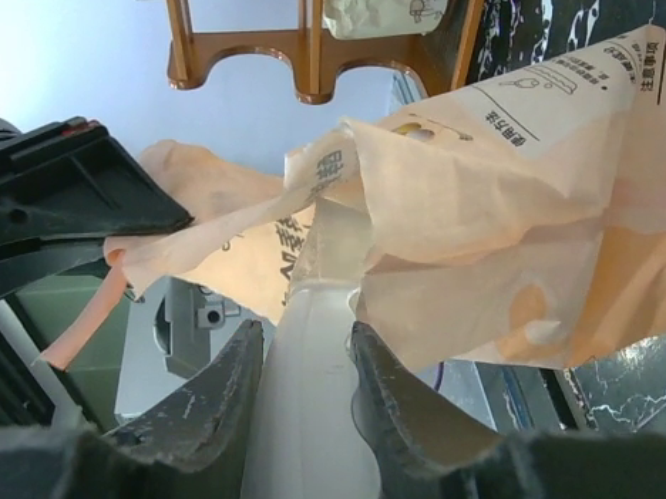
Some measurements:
Tell me the distance from the camera to the spot at <363, 267>. I need it in cm. -> 17.6 centimetres
Tell me the distance from the camera to the spot at <174, 363>. I need it in cm. -> 76.6 centimetres
Tell me the distance from the camera to the spot at <154, 169>. I need it in cm. -> 29.6 centimetres
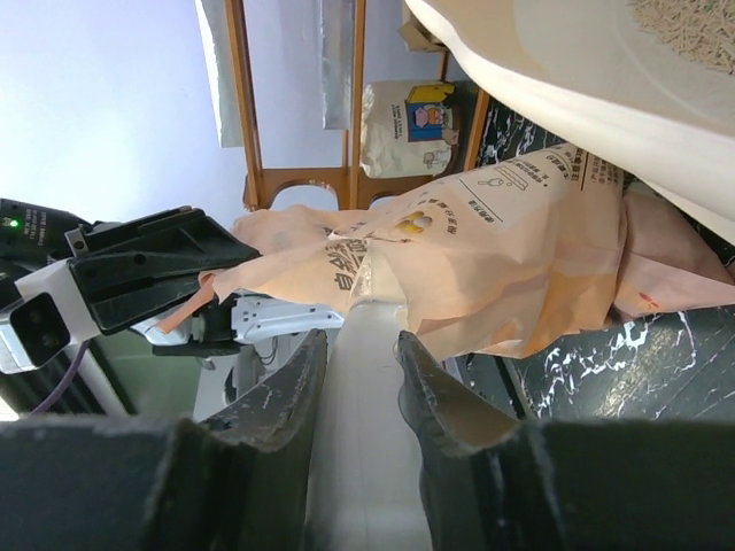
Tell me the distance from the camera to the spot at <534, 447>. I need it in cm. -> 3.7 centimetres
Tell me the distance from the camera to the spot at <698, 327>. I need it in cm. -> 25.6 centimetres
Tell me the distance from the camera to the spot at <600, 380>. I need it in cm. -> 35.1 centimetres
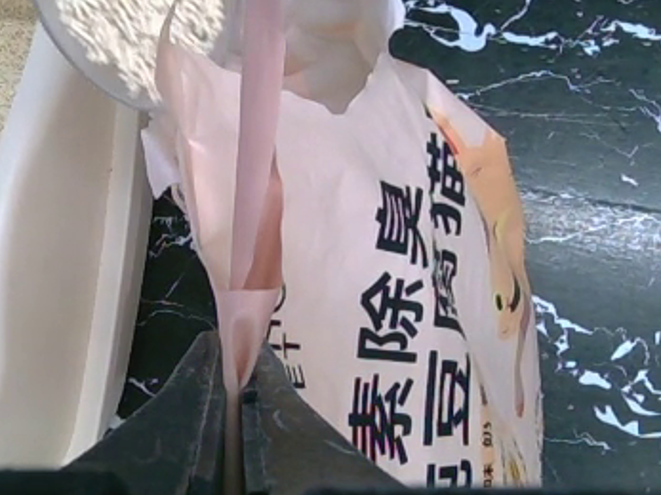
Tell me the distance from the camera to the spot at <467, 149>. I need it in cm. -> 27.3 centimetres
Tell me the distance from the camera to the spot at <143, 461>. I need it in cm. -> 8.0 centimetres
Tell me the distance from the camera to the spot at <16, 39>. I need it in cm. -> 43.4 centimetres
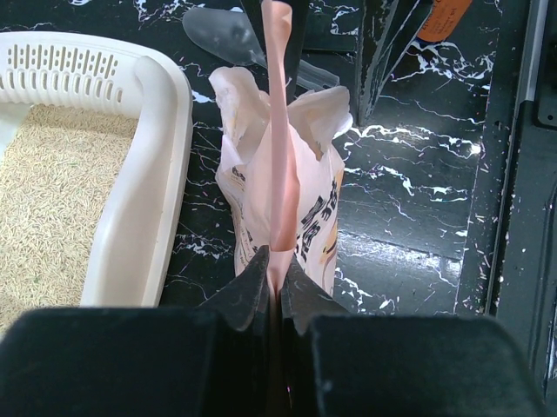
Tell me the distance from the camera to the spot at <79, 151>. I need it in cm. -> 42.0 centimetres
Tell me the distance from the camera to the spot at <50, 152>. I need it in cm. -> 42.3 centimetres
Tell me the distance from the camera to the spot at <222, 201>. I need it in cm. -> 41.5 centimetres
